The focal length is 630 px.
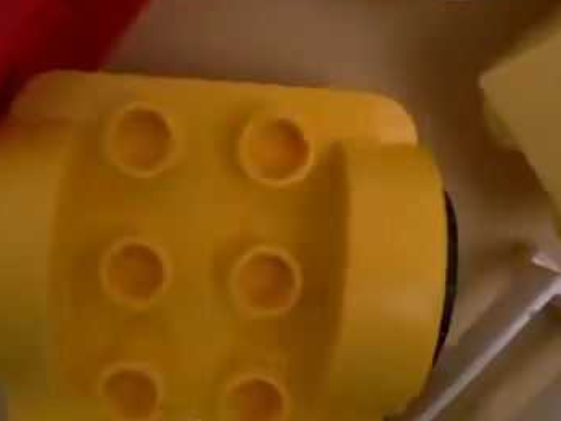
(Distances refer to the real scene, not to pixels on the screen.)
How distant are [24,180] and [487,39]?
7.0cm

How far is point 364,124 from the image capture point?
7.8cm

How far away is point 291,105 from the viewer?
7.7 centimetres

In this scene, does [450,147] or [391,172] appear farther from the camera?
[450,147]

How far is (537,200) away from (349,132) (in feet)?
0.135

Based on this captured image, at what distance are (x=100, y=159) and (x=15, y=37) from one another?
16 mm

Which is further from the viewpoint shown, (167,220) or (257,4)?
(257,4)

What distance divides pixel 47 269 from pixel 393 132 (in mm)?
44

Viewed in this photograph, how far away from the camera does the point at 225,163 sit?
0.245ft

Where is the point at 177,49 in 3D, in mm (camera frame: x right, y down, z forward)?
(-16, -24, 98)

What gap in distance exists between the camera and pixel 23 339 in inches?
2.71

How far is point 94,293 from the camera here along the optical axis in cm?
7.4

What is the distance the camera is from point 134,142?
0.239ft

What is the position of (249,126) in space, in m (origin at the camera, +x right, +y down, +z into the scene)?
(-0.004, -0.009, 0.073)

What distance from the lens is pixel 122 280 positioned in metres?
0.073

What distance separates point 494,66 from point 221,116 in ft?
0.112

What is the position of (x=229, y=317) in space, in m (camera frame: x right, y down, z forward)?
(-0.006, 0.013, 0.075)

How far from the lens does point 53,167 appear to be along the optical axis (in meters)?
0.070

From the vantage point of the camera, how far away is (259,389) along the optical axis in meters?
0.075

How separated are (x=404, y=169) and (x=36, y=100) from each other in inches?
1.76
